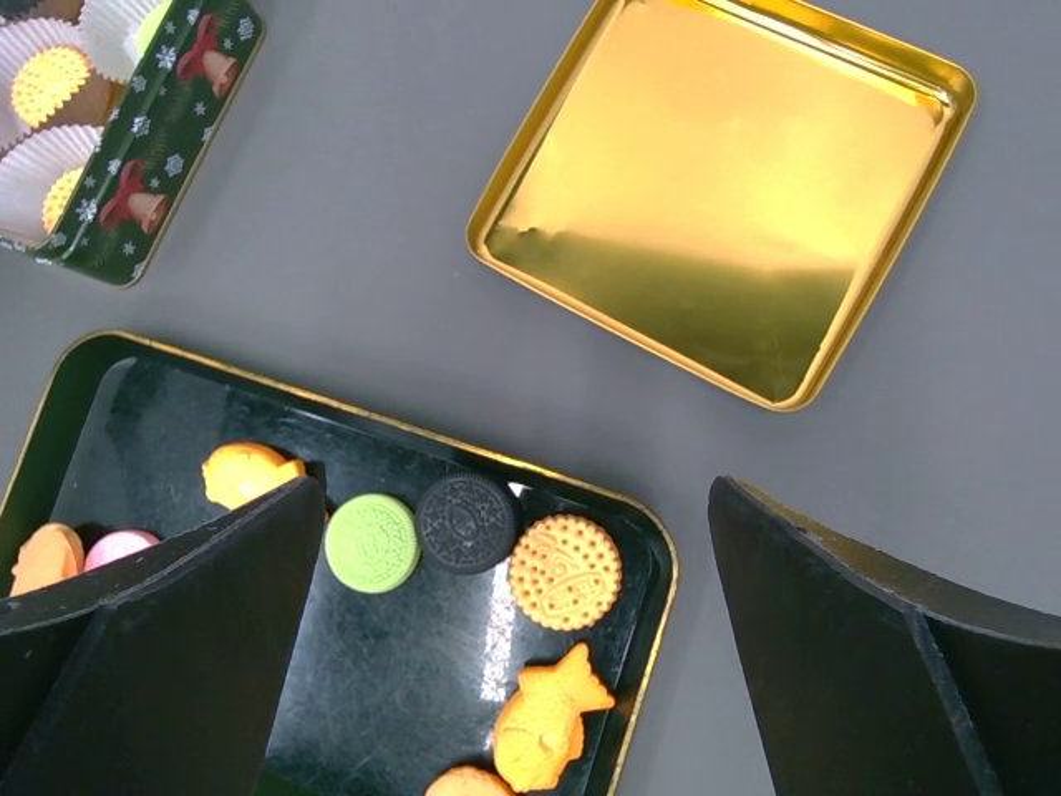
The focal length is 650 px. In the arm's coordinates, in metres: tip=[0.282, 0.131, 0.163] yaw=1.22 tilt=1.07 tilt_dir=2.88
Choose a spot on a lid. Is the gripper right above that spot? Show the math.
Lid: at (713, 183)
Spot straight below the gripper: (570, 508)
Error right in the image ≈ 0.068 m
Error up in the image ≈ 0.148 m
Image right, in the arm's axes = (cos(yaw), sin(yaw)) = (cos(1.22), sin(1.22)) = (0.344, 0.939)
Image up, in the arm's axes = (-sin(yaw), cos(yaw)) = (-0.939, 0.344)
Move = error right * image right + error up * image up = 0.068 * (0.344, 0.939) + 0.148 * (-0.939, 0.344) = (-0.116, 0.115) m
Goal = tip + move = (0.282, 0.131) + (-0.116, 0.115) = (0.166, 0.246) m
Distance to move = sqrt((-0.116)^2 + 0.115^2) = 0.163 m
Lined up (within 0.02 m)? 0.163 >= 0.02, so no
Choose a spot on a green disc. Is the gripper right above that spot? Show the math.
Green disc: at (370, 539)
Spot straight below the gripper: (570, 508)
Error right in the image ≈ -0.089 m
Error up in the image ≈ -0.015 m
Image right, in the arm's axes = (cos(yaw), sin(yaw)) = (cos(1.22), sin(1.22)) = (0.344, 0.939)
Image up, in the arm's axes = (-sin(yaw), cos(yaw)) = (-0.939, 0.344)
Move = error right * image right + error up * image up = -0.089 * (0.344, 0.939) + (-0.015) * (-0.939, 0.344) = (-0.017, -0.089) m
Goal = tip + move = (0.282, 0.131) + (-0.017, -0.089) = (0.265, 0.042) m
Distance to move = sqrt((-0.017)^2 + (-0.089)^2) = 0.091 m
Lined up (within 0.02 m)? 0.091 >= 0.02, so no
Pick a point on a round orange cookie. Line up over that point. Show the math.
Round orange cookie: at (566, 572)
Spot straight below the gripper: (570, 508)
Error right in the image ≈ -0.001 m
Error up in the image ≈ -0.028 m
Image right, in the arm's axes = (cos(yaw), sin(yaw)) = (cos(1.22), sin(1.22)) = (0.344, 0.939)
Image up, in the arm's axes = (-sin(yaw), cos(yaw)) = (-0.939, 0.344)
Move = error right * image right + error up * image up = -0.001 * (0.344, 0.939) + (-0.028) * (-0.939, 0.344) = (0.026, -0.011) m
Goal = tip + move = (0.282, 0.131) + (0.026, -0.011) = (0.308, 0.120) m
Distance to move = sqrt(0.026^2 + (-0.011)^2) = 0.028 m
Lined up already (within 0.02 m)? 0.028 >= 0.02, so no
